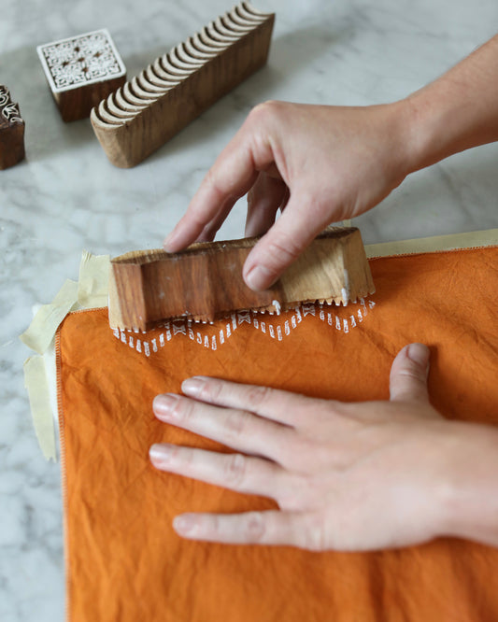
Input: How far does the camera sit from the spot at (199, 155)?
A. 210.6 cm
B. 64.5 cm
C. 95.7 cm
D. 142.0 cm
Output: B.
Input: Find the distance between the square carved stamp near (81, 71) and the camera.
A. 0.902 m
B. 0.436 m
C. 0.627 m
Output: C.
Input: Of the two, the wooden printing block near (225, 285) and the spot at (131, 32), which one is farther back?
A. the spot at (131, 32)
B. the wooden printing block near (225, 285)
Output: A.
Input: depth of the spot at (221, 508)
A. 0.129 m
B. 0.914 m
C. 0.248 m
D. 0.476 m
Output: D.
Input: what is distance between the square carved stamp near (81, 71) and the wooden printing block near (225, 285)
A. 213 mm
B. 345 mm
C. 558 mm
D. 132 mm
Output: A.
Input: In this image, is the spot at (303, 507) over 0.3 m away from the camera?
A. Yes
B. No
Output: A.
